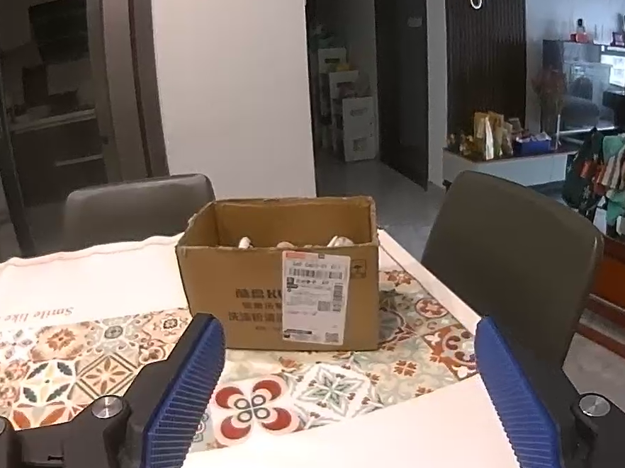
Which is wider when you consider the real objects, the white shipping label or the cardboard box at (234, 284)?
the cardboard box
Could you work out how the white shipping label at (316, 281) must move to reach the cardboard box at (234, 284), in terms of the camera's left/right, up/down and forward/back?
left: 9.4 centimeters, down: 0.6 centimeters and forward: 0.5 centimeters
